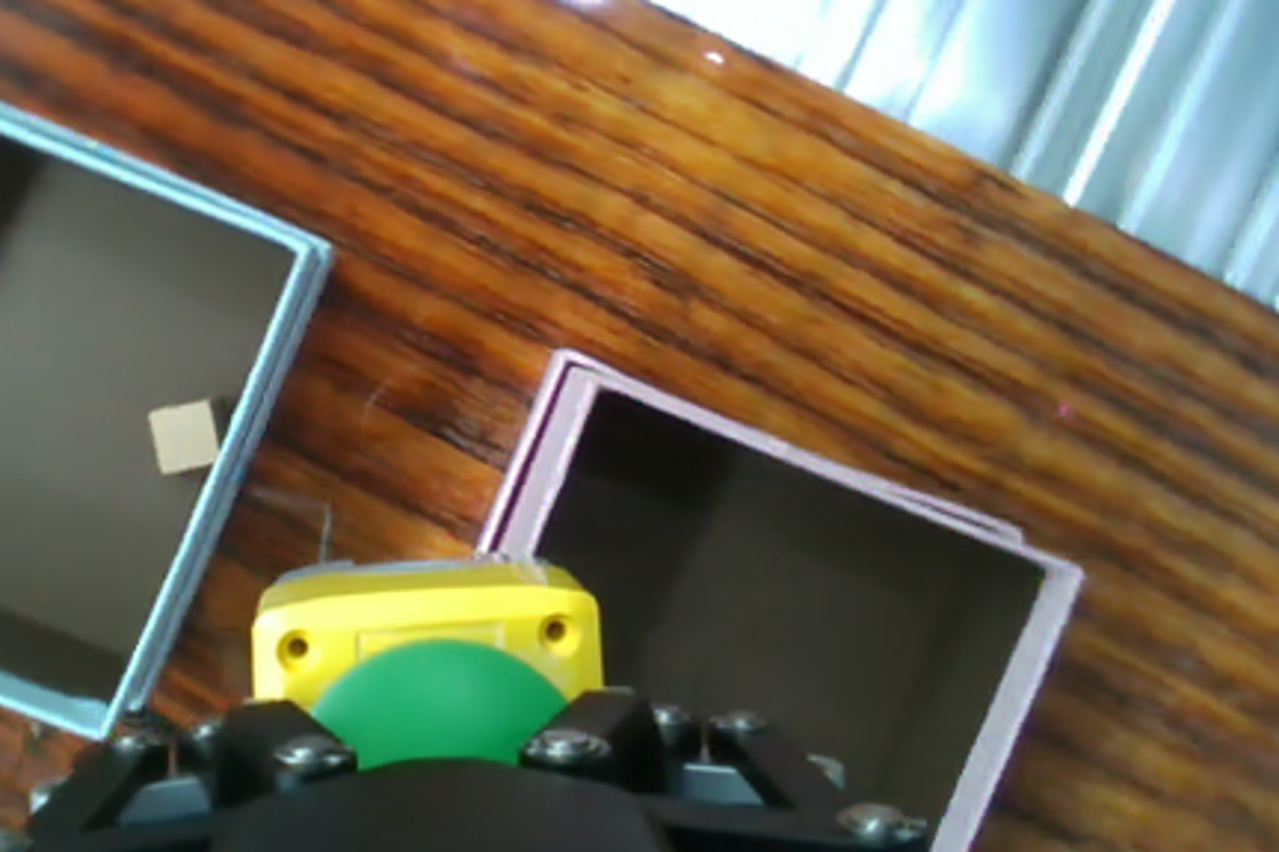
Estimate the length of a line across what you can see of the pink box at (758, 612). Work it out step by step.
Real size ≈ 16.1 cm
Endpoints: (495, 500), (1021, 725)
Apparent size = sqrt((1021 - 495)^2 + (725 - 500)^2) = 572 px
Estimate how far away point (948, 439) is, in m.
0.434
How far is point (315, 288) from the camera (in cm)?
41.1
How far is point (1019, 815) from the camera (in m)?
0.435
